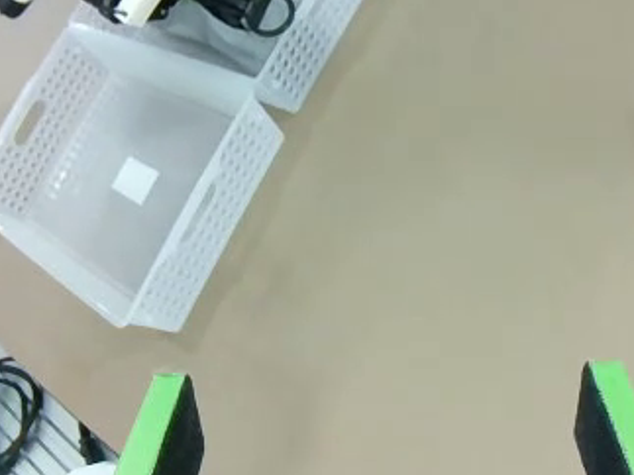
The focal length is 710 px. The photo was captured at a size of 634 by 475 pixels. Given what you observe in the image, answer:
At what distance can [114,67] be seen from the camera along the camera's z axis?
0.723 metres

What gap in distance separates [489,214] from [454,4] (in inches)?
7.70

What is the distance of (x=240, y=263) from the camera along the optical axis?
58.9 cm

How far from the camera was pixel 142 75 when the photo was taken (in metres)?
0.698

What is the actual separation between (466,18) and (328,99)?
136 mm

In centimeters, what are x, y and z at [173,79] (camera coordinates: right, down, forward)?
(-13.6, -14.6, 65.1)

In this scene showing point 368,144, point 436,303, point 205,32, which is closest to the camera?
point 436,303

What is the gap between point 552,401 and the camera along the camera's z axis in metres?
0.440

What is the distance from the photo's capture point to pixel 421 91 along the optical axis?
0.561 metres

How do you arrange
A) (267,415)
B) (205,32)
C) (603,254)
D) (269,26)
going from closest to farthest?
(603,254)
(267,415)
(269,26)
(205,32)

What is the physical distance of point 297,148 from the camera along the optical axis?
59.9cm

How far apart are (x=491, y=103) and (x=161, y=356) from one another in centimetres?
34.3

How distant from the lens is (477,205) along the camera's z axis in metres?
0.508

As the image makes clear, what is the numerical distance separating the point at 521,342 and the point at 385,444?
0.118 m

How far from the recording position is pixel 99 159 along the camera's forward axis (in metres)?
0.709

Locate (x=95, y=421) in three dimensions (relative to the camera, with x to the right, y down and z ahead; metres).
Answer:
(-0.200, 0.166, 0.609)

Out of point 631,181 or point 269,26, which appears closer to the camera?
point 631,181

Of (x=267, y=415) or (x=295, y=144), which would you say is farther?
(x=295, y=144)

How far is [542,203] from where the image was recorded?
1.591ft

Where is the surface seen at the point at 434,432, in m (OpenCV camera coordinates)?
(0.078, 0.134, 0.470)

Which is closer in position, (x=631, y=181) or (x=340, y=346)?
(x=631, y=181)

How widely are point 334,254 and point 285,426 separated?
0.451 ft

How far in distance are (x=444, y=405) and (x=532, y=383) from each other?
62mm
